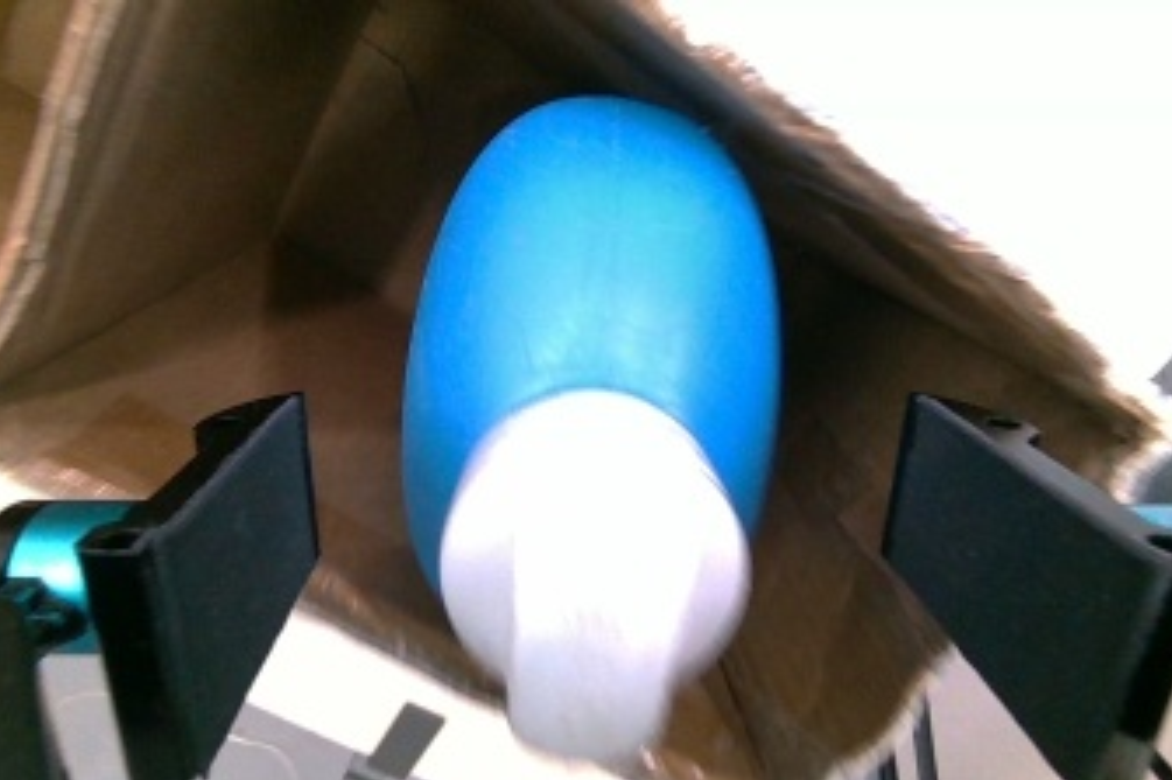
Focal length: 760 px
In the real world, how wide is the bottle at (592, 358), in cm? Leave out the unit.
4.7
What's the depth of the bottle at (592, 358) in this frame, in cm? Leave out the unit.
9.0
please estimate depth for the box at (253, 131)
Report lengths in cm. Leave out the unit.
18.2
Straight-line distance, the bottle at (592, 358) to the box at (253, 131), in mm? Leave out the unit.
134
